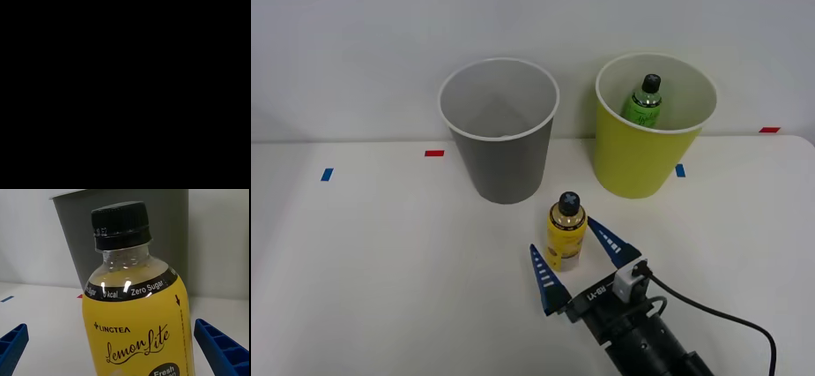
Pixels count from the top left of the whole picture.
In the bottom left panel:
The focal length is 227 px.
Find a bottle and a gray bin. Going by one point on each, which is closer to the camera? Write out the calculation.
Bottle: at (142, 349), depth: about 11.1 cm
Gray bin: at (169, 221), depth: about 27.9 cm
Depths: 11.1 < 27.9
Closer to the camera: bottle
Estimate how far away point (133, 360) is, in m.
0.11
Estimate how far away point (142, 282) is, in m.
0.11
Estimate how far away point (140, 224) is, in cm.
11.2
